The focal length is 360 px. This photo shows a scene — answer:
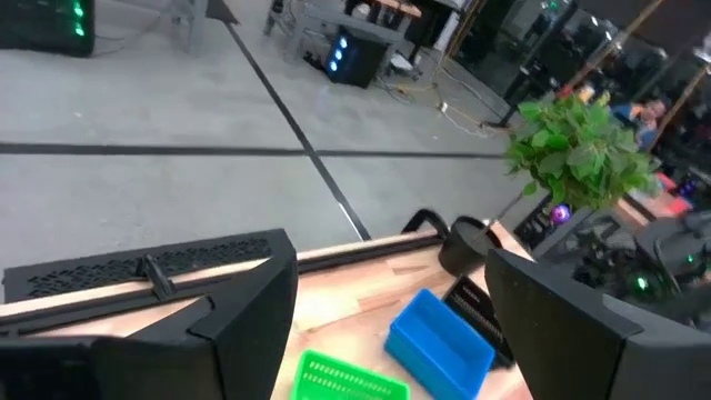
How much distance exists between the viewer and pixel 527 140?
58.8cm

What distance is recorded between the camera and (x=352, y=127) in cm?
292.7

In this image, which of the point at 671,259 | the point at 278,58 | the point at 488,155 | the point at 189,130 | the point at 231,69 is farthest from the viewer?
the point at 488,155

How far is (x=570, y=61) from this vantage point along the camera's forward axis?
12.592 feet

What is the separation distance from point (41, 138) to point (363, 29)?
2638mm

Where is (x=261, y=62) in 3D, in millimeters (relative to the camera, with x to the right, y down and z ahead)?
(-823, -1189, 3026)

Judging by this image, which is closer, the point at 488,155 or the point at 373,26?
the point at 373,26

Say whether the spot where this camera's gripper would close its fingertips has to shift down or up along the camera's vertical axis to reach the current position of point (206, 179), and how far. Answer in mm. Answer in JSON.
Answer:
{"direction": "up", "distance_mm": 139}

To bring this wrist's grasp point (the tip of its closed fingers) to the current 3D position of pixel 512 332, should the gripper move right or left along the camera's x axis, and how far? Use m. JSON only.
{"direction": "right", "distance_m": 0.029}

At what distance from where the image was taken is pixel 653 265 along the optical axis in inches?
19.15

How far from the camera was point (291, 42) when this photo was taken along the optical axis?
3.22m

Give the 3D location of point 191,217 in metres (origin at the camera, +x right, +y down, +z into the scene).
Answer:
(-0.737, 0.060, 1.578)

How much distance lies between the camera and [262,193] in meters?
1.89

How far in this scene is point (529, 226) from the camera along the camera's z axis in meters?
2.75

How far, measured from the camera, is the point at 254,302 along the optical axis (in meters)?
0.07

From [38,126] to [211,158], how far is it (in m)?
0.72

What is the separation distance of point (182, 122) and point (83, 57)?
27.80 inches

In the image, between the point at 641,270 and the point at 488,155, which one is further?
the point at 488,155

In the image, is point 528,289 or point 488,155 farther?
point 488,155

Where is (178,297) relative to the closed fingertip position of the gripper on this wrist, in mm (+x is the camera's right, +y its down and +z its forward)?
(-253, 107, 372)

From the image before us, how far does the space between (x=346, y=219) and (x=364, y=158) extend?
0.74 meters

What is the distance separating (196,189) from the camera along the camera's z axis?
170.7cm

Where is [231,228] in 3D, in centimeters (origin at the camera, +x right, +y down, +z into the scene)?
(-58.0, 11.2, 163.5)

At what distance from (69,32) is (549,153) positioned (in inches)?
96.73

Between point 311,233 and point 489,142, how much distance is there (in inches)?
119.13

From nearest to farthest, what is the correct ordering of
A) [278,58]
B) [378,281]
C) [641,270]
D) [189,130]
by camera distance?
1. [641,270]
2. [378,281]
3. [189,130]
4. [278,58]

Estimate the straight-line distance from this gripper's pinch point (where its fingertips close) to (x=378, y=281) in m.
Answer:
0.59
